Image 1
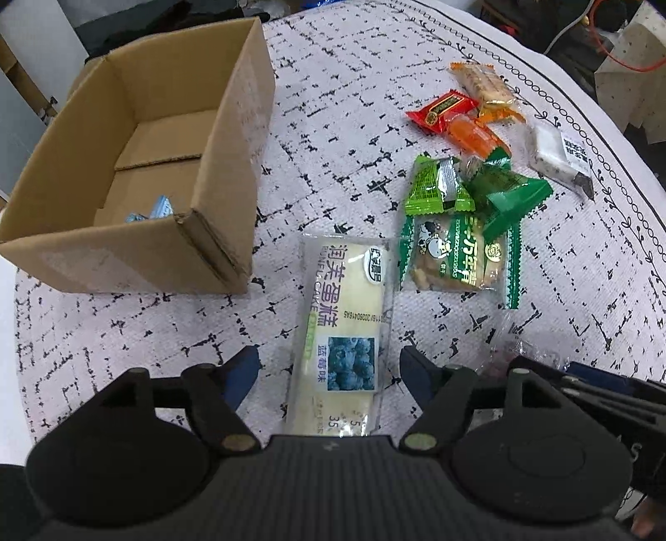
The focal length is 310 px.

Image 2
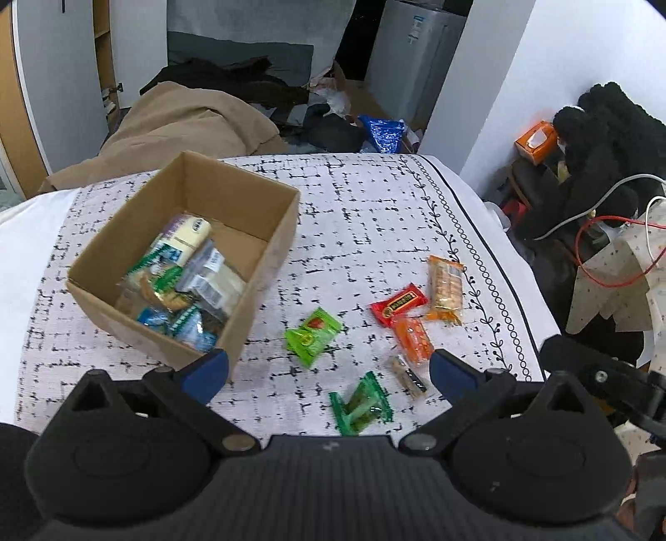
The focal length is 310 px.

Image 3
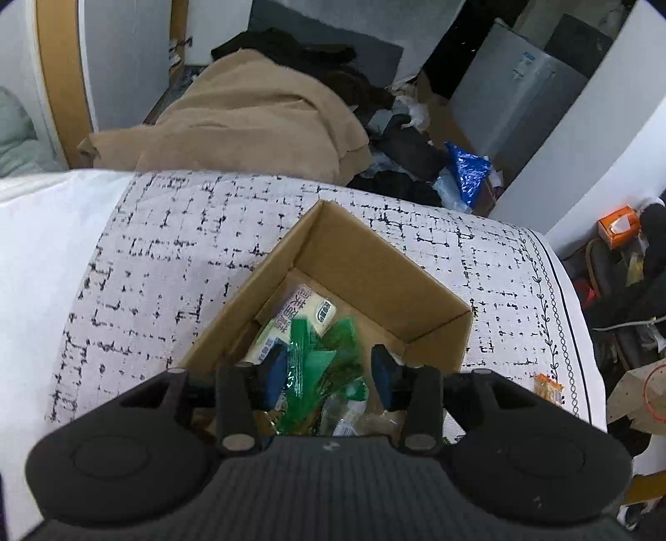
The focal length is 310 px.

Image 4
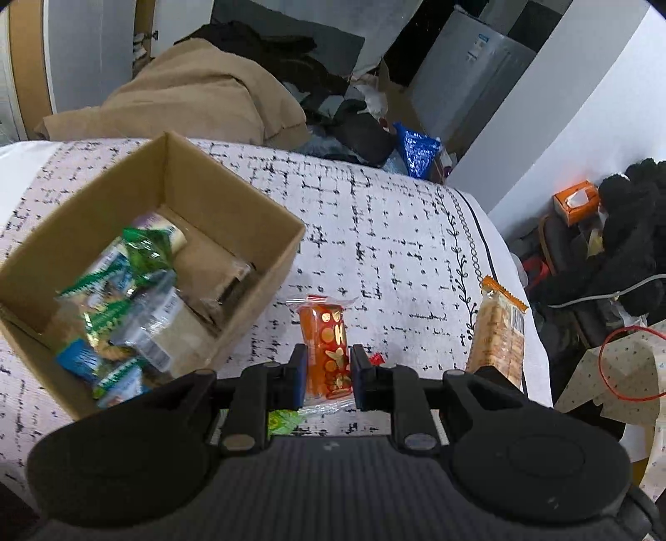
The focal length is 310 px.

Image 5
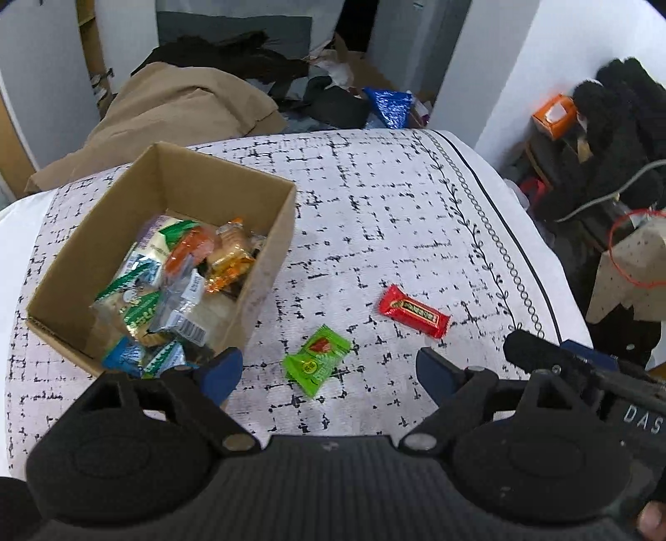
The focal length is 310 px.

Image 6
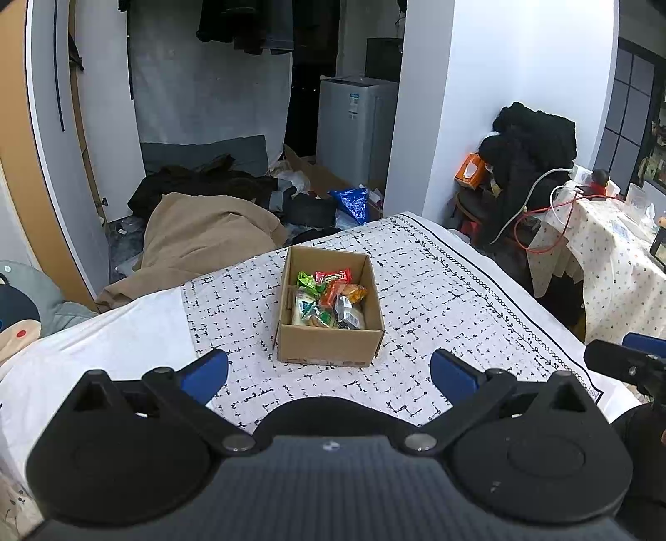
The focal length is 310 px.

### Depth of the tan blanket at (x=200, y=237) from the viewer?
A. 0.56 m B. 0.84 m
B

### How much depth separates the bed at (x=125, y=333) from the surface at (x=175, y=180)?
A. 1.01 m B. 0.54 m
A

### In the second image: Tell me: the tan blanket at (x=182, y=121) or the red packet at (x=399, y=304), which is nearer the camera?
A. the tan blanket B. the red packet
B

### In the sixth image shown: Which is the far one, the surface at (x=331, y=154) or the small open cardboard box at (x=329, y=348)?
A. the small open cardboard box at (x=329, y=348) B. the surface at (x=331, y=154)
B

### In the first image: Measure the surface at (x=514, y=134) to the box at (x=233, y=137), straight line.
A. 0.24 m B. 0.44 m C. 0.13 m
A

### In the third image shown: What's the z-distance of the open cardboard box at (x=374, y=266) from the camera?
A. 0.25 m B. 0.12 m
A

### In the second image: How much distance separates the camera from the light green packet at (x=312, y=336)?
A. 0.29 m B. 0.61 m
A

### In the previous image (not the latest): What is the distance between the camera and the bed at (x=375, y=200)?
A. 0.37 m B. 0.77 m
A

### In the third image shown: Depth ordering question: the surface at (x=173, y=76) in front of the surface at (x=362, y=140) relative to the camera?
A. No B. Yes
A

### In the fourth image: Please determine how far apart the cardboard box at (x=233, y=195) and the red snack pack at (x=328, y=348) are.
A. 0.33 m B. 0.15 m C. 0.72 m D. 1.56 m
B

